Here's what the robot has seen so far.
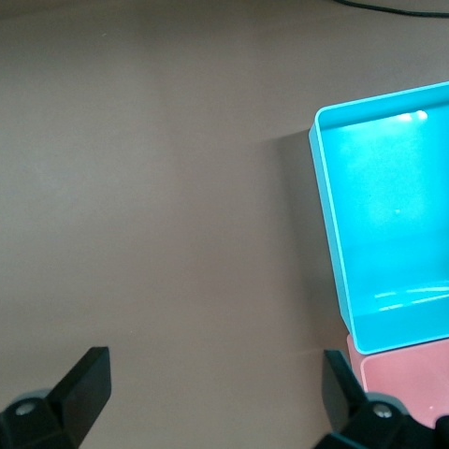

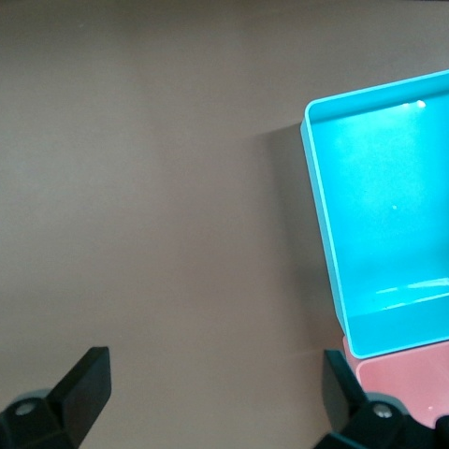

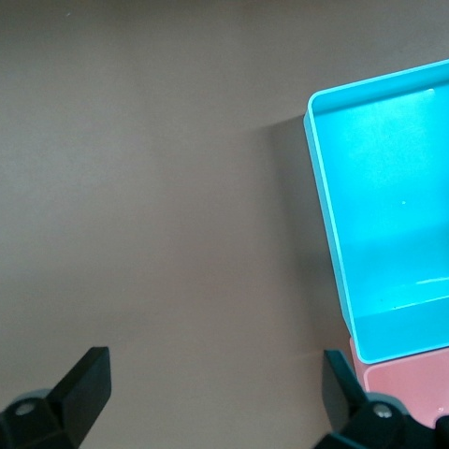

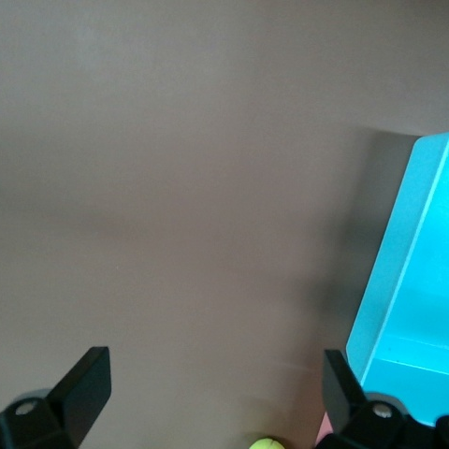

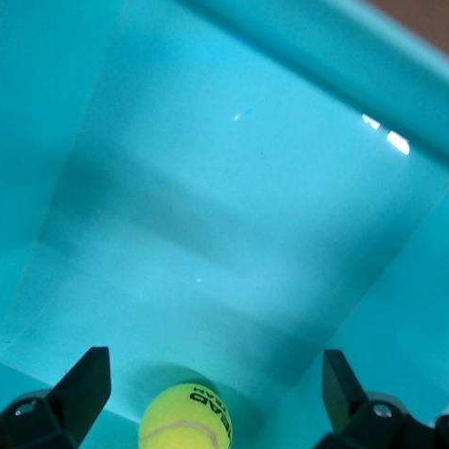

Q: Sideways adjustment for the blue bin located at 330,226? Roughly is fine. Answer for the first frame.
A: Lining my fingers up with the blue bin located at 330,226 takes a sideways move of 13 centimetres right.
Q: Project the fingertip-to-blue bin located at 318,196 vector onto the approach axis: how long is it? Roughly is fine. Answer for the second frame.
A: The blue bin located at 318,196 lies ahead of the gripper tips, along the gripper axis, by 31 centimetres.
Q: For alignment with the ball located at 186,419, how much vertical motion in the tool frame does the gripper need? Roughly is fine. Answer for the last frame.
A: In the eye-in-hand camera, the up/down gap between the gripper's aim and the ball located at 186,419 is 7 centimetres down.
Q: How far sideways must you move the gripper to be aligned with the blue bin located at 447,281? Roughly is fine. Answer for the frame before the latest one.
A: The lateral shift required before the jaws line up with the blue bin located at 447,281 is 28 centimetres right.
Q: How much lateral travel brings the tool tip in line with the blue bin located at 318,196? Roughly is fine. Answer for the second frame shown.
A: For the fingers to line up with the blue bin located at 318,196, the hand should shift 11 centimetres right.
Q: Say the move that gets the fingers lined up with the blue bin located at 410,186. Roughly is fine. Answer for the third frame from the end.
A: To center the blue bin located at 410,186 on the tool axis, the gripper moves 24 centimetres right and 7 centimetres up.
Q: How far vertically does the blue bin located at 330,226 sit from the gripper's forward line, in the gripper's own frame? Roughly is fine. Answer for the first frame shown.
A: Seen from the wrist camera, the blue bin located at 330,226 sits off the gripper axis vertically, at 2 centimetres up.
